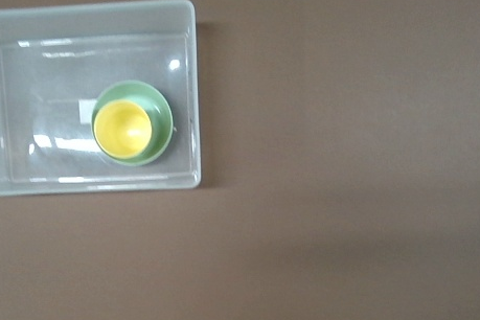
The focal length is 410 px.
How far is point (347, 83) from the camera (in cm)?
61.2
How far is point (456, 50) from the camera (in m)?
0.60
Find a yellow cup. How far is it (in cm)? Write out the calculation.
Pixel: (123, 128)
Edge pixels: (93, 129), (152, 129)
Span in pixels = 152 - 93 = 59 px
Real span ≈ 7.9 cm
Distance from the camera = focal length · real span / span in pixels = 410 · 7.9 / 59 = 54.9 cm
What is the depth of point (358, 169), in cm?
62.7
